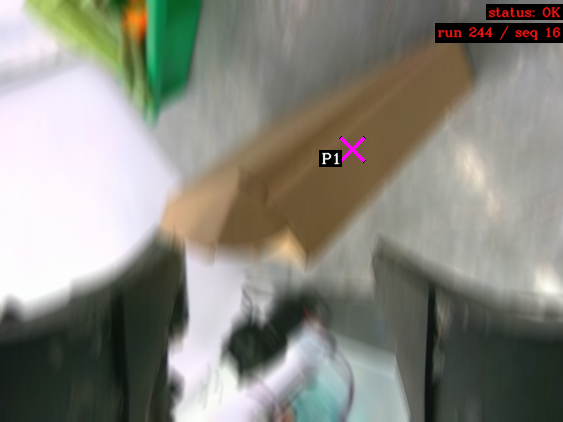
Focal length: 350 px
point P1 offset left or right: Right 32 millimetres
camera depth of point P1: 139 millimetres
